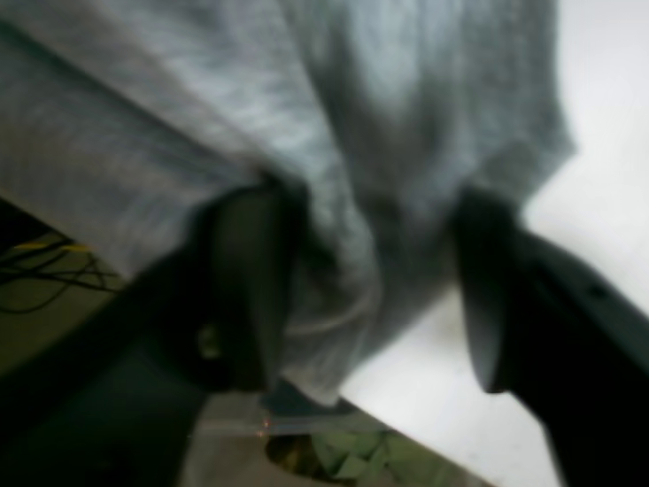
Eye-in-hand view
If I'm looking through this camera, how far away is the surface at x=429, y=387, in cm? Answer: Approximately 14.1cm
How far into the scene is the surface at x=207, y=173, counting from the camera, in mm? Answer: Approximately 115mm
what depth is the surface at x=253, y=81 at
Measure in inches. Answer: Approximately 4.1in
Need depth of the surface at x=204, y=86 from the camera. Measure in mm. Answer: Approximately 105mm
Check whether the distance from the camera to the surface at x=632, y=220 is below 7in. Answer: Yes
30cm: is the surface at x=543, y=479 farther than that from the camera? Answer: No
